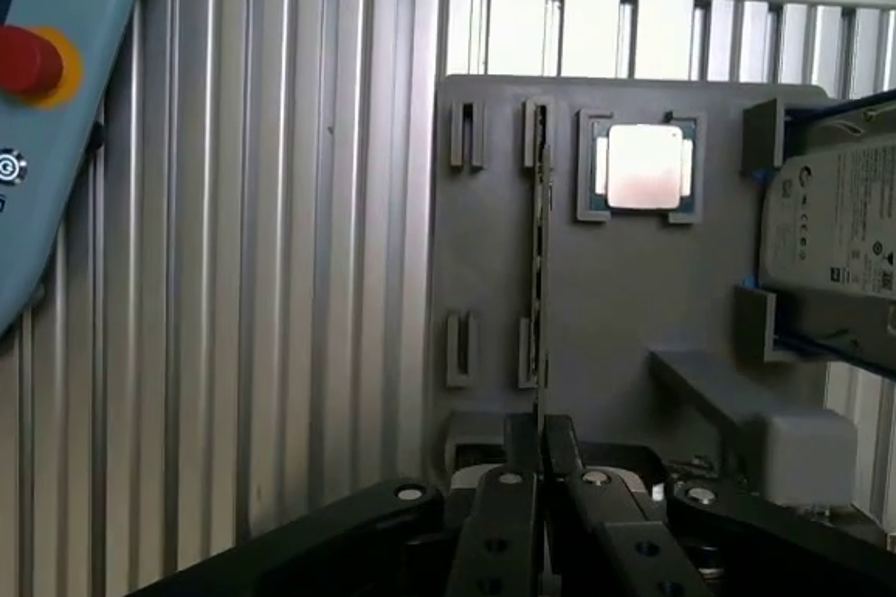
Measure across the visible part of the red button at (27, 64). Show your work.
True span ≈ 2.8 cm
Opposite edges: (27, 30), (27, 95)
Span in pixels = 95 − 30 = 65 px
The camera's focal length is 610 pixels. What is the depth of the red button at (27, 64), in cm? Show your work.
Depth = focal length × true span / span in pixels = 610 × 2.8 / 65 = 26.3 cm
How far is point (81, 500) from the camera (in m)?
0.333
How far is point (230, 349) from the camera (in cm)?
33.0
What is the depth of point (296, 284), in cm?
33.0
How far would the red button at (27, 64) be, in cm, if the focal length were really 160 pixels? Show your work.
Depth = focal length × true span / span in pixels = 160 × 2.8 / 65 = 6.9 cm
